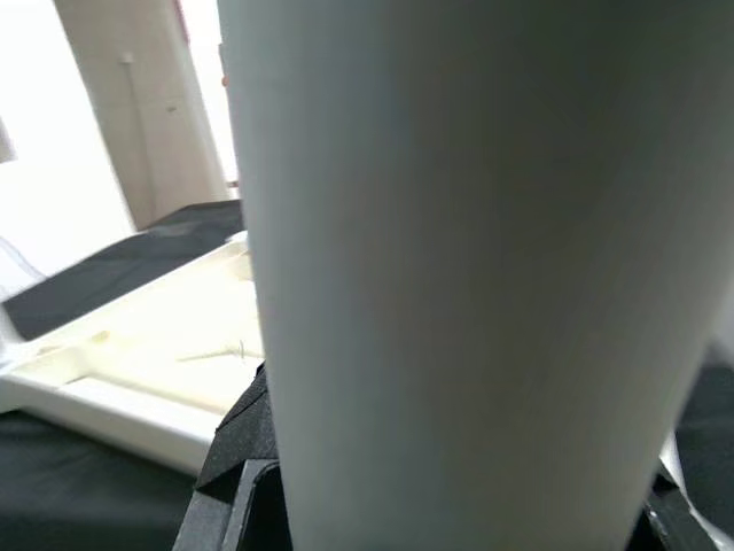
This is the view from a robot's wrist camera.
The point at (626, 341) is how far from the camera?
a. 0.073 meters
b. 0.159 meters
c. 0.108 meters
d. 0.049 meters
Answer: d. 0.049 meters
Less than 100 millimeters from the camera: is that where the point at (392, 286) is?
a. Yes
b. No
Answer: a. Yes
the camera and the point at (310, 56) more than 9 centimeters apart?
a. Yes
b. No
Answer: b. No
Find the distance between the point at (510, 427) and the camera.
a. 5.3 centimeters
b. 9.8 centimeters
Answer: a. 5.3 centimeters
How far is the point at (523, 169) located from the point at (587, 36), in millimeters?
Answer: 12 millimeters
